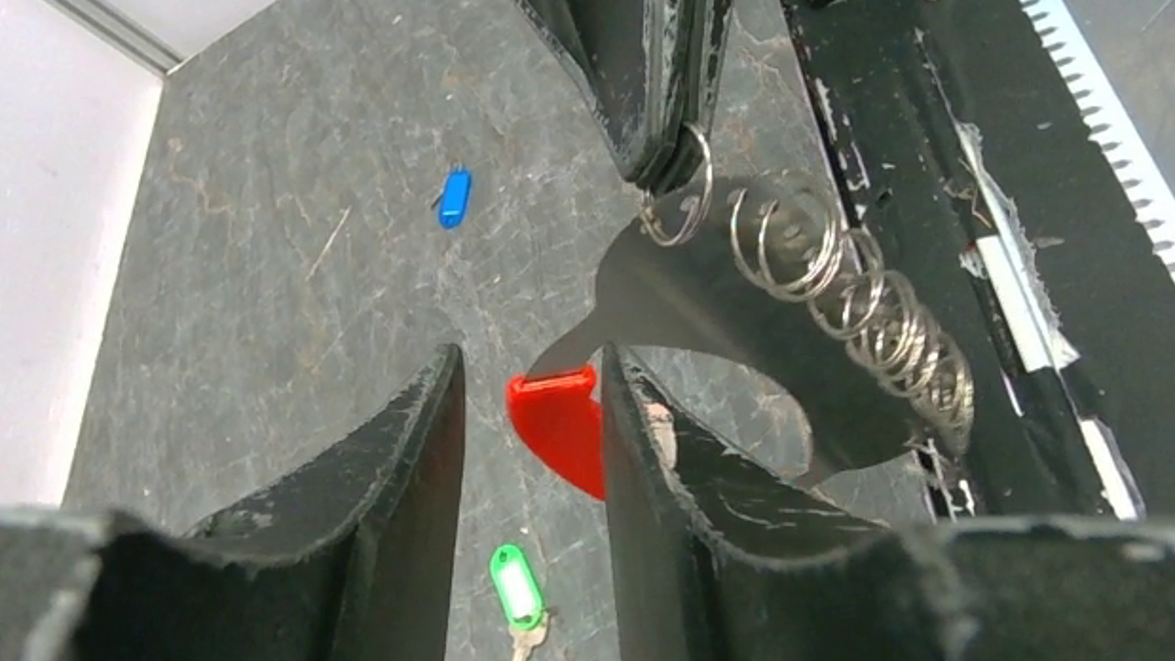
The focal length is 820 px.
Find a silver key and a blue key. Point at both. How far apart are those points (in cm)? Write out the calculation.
Silver key: pixel (524, 639), depth ≈ 43.3 cm
Blue key: pixel (458, 187), depth ≈ 60.9 cm
Gap across the image ≈ 26.0 cm
Depth gap = 60.9 − 43.3 = 17.6 cm
Total distance = √(gap across the image² + depth gap²) = √(26.0² + 17.6²) = 31.4 cm
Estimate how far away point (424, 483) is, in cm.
9.2
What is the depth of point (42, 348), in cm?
79.0
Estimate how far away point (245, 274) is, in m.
0.72
